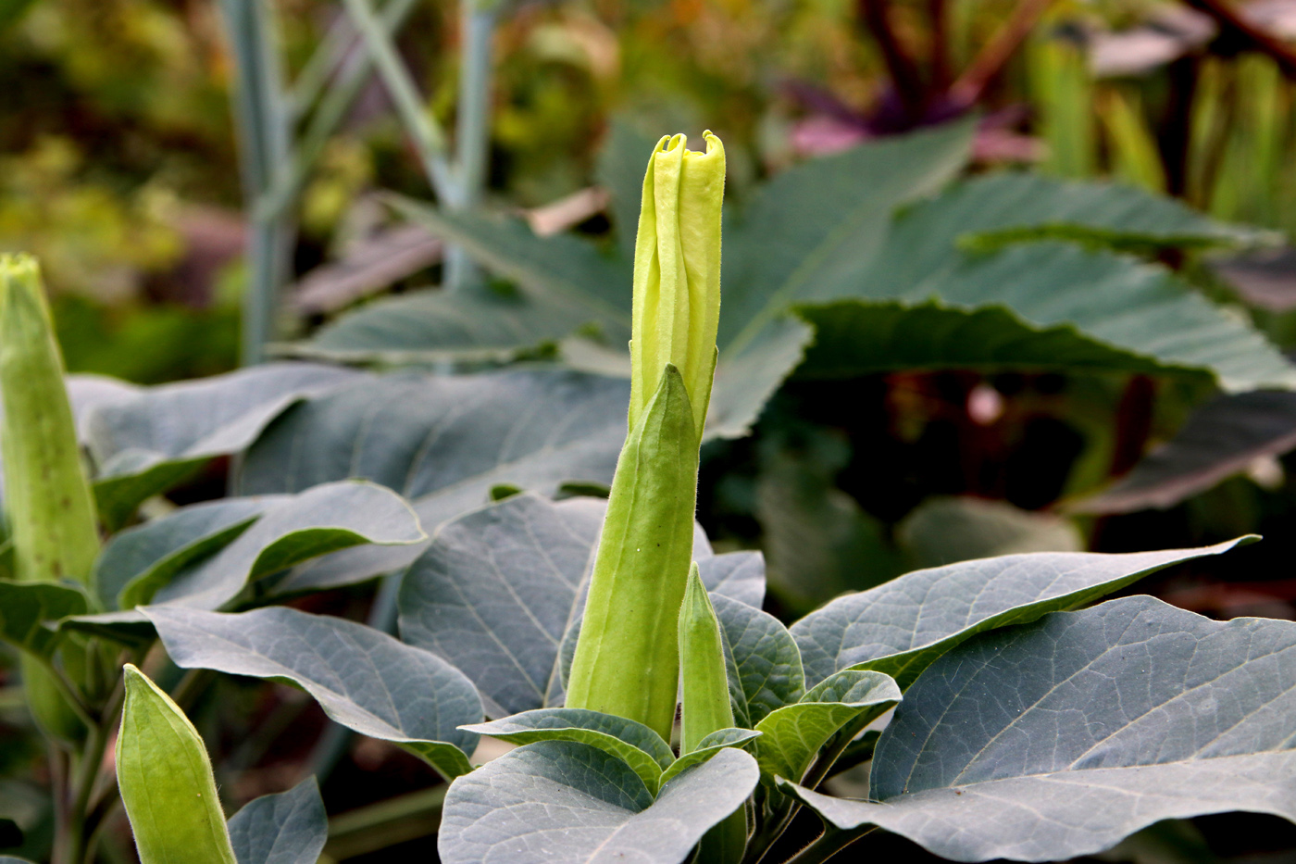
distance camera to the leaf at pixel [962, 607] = 0.277 m
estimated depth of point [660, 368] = 0.248 m
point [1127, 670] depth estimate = 0.254 m
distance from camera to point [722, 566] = 0.312 m
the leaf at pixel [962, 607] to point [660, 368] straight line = 0.081 m
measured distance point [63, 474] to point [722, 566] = 0.156 m
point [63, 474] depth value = 0.331 m
